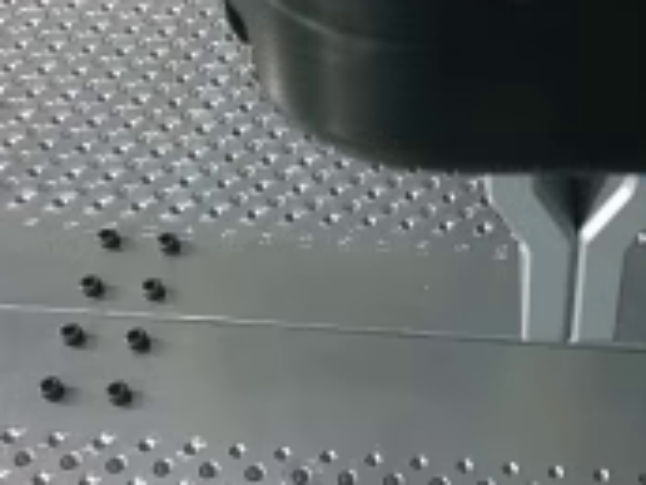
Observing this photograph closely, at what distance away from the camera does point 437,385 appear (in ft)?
1.71

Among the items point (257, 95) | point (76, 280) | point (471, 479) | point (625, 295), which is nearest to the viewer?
point (471, 479)

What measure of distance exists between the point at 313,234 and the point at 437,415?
126mm

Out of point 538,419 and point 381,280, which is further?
point 381,280

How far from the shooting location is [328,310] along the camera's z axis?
556 mm

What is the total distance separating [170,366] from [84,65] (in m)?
0.23

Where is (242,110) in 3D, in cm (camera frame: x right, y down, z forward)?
(-4.5, -7.4, 65.5)

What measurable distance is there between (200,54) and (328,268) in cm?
18.5

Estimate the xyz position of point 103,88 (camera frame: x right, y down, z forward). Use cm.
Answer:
(-12.3, -8.7, 67.6)

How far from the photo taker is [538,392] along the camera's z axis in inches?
20.20

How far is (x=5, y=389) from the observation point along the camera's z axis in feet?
1.78

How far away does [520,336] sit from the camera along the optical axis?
535 mm

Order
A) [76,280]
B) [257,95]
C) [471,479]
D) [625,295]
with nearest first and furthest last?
1. [471,479]
2. [625,295]
3. [76,280]
4. [257,95]

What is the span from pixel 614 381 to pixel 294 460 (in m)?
0.15

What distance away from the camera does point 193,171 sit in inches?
24.64

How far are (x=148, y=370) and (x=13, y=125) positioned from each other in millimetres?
192

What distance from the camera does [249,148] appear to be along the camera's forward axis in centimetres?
63.5

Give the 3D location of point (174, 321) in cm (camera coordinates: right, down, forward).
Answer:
(-7.0, 3.8, 56.0)

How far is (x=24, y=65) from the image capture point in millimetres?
694

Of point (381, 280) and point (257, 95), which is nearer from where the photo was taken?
point (381, 280)

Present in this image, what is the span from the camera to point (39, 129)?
657 millimetres

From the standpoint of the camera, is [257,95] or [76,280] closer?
[76,280]

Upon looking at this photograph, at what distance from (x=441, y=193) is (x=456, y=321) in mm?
86
